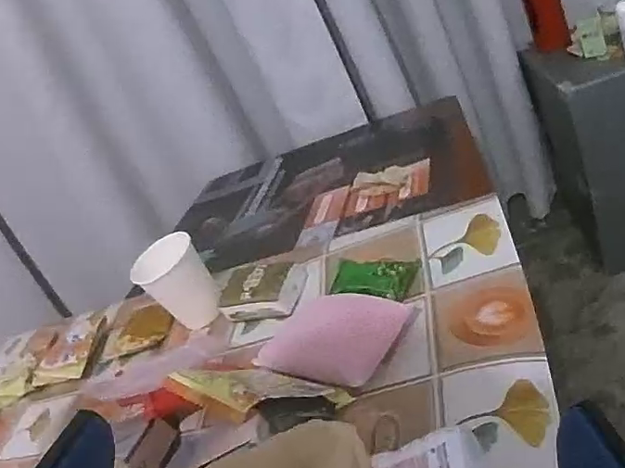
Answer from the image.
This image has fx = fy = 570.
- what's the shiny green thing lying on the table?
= a small snack packet
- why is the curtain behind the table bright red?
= it isn't red, the curtain is a pale grey.
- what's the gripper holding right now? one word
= nothing
- What's the grasp width for the white paper cup seen at (178, 278) (m)? No need to be exact.
= 0.06
- So how long's the white paper cup seen at (178, 278) (m)? No need to be exact.
= 0.10
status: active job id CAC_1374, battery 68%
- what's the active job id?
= it's CAC_1374
